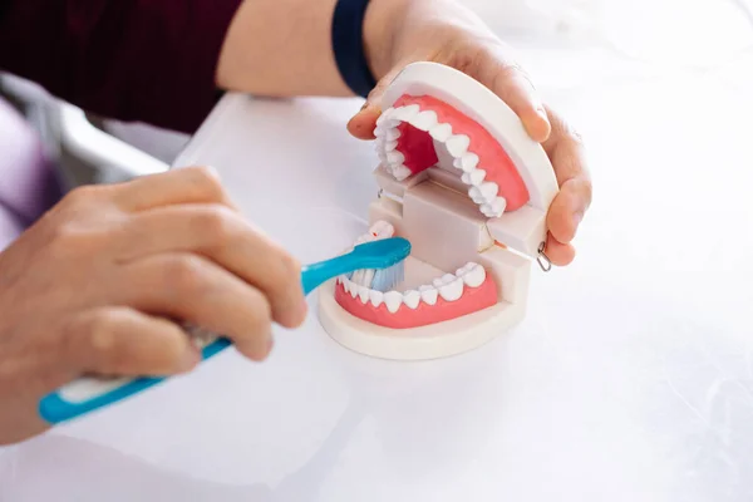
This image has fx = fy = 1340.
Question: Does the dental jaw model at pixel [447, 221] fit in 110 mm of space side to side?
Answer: yep

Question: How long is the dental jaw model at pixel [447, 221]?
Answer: about 142 mm

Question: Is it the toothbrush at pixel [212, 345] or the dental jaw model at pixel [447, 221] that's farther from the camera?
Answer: the dental jaw model

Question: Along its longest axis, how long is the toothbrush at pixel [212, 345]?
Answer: about 170 mm

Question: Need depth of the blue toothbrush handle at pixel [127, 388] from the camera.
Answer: about 544 mm

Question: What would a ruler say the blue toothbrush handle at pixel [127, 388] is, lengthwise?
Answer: about 138 mm

